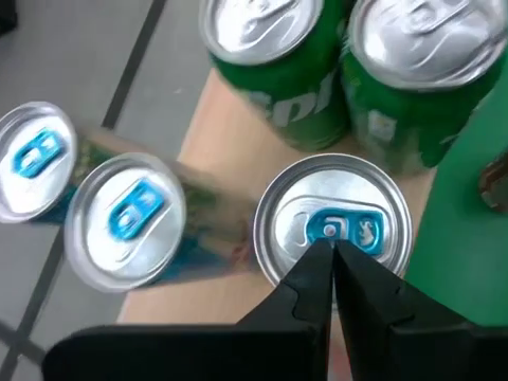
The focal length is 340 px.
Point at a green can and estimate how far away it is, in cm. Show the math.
Pixel: (424, 46)
Edge pixels: (344, 87), (492, 87)
Span in the image = 492 - 344 = 148 px
Actual span ≈ 5.7 cm
Depth = focal length × actual span / span in the image = 340 × 5.7 / 148 = 13.1 cm
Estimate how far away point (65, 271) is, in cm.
142.3
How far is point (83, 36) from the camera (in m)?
1.601
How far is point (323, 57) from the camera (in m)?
0.149
